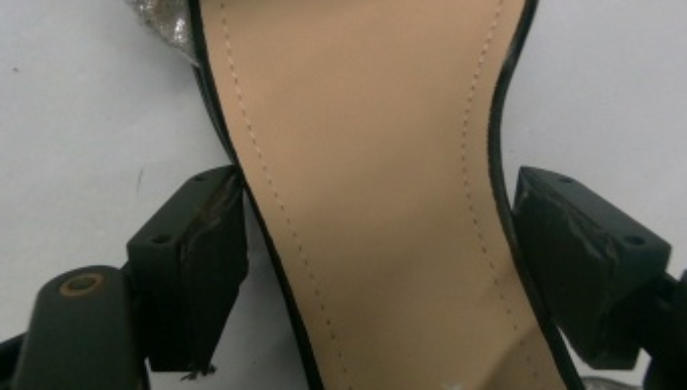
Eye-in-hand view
Prompt: The spot at pixel (601,53) or the spot at pixel (469,216): which one is farther away from the camera?
[A] the spot at pixel (469,216)
[B] the spot at pixel (601,53)
Response: [B]

Prompt: How far is the spot at pixel (432,63) to the tan insole at (378,181)?
[A] 131 millimeters
[B] 28 millimeters
[C] 60 millimeters
Response: [B]

Prompt: Can you estimate how far the spot at pixel (195,358) is from the spot at pixel (541,388)?
[A] 35 millimeters
[B] 66 millimeters
Response: [B]

Prompt: Give me the range from the camera to the tan insole at (378,181).
[A] 26 millimeters
[B] 91 millimeters
[C] 170 millimeters
[D] 49 millimeters
Response: [B]

Prompt: Are the camera and the spot at pixel (195,358) separated by more than 47 millimeters?
[A] Yes
[B] No
Response: [A]

